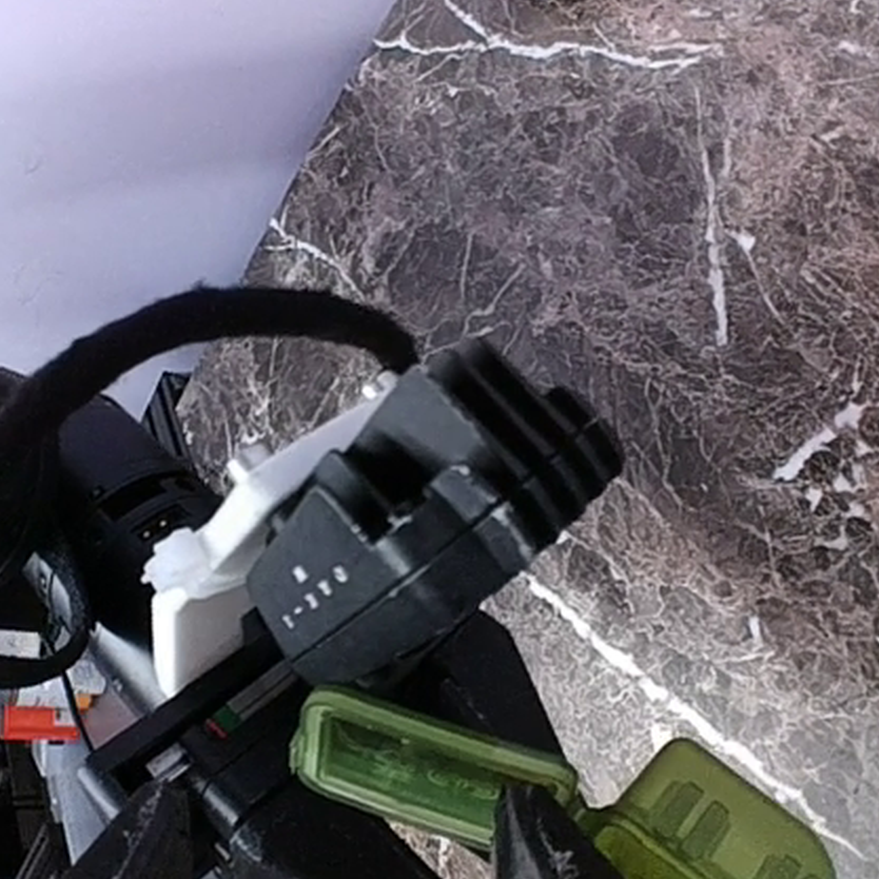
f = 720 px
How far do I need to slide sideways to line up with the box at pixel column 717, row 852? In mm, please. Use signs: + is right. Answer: 49
